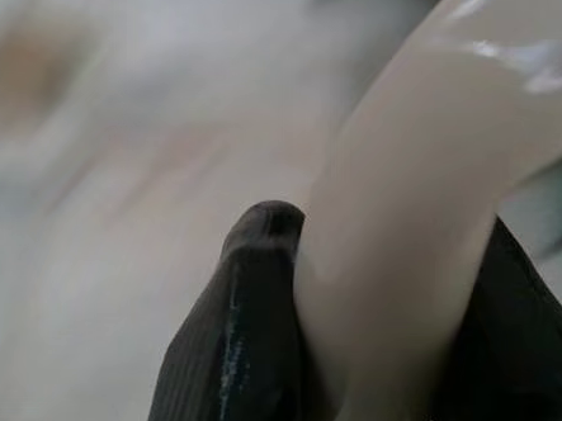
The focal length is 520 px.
How far does the surface at (442,378) lie from the point of view of this shot? I need it in meters.
Answer:
0.065 metres.
Please identify which of the surface at (316,102) and the surface at (27,189) is nearest the camera.
Answer:
The surface at (27,189).
If I'm looking through this camera, how far away is the surface at (301,58)? I need it in meters.
Answer:
0.866 metres.
The surface at (112,37) — depth? I need it in meters.
Answer:
0.777 metres.
Find the depth of the surface at (387,369). I need it in meters.
Answer:
0.063 metres.
Say the depth of the surface at (371,395). I need it in meters.
Answer:
0.065 metres.
Please estimate how far the surface at (112,37) lies from the surface at (27,189). I need it in meters.
Answer:
0.263 metres.
Distance between the surface at (442,378) and the surface at (387,369) please
I need it in meters.
Answer:
0.008 metres.
